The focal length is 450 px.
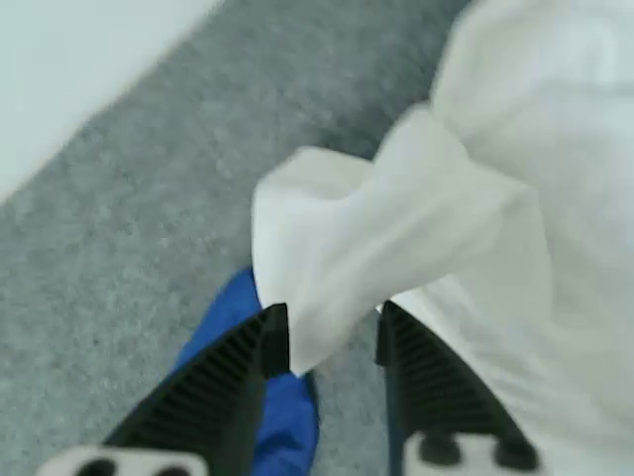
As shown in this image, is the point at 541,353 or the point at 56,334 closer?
the point at 541,353

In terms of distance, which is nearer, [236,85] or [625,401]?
[625,401]

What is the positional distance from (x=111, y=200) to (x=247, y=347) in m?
0.215

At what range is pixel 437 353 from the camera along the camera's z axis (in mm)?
103

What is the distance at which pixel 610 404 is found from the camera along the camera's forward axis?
185 millimetres

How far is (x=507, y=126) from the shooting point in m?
0.206

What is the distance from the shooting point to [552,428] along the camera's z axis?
192 mm

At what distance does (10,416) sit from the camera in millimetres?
303

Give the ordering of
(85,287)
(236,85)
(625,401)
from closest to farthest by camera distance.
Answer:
1. (625,401)
2. (236,85)
3. (85,287)

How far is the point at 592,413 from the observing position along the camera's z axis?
0.614ft

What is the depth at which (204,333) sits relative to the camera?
0.704 ft

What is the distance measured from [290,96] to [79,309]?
18.9 centimetres

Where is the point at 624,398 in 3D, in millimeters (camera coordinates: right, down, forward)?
(127, 65, 184)

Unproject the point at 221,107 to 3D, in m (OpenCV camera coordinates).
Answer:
(-0.055, -0.076, 0.260)

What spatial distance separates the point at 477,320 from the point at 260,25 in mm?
197

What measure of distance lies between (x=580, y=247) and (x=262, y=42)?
7.63 inches

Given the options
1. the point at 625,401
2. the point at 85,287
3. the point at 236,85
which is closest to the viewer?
the point at 625,401

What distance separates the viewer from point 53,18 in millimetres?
262

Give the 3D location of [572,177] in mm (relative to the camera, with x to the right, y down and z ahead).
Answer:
(112, -27, 196)

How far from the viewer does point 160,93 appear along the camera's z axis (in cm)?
27.7

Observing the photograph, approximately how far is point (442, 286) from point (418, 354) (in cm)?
11.4

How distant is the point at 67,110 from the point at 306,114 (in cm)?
17.2

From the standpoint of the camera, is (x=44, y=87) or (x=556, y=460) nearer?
(x=556, y=460)
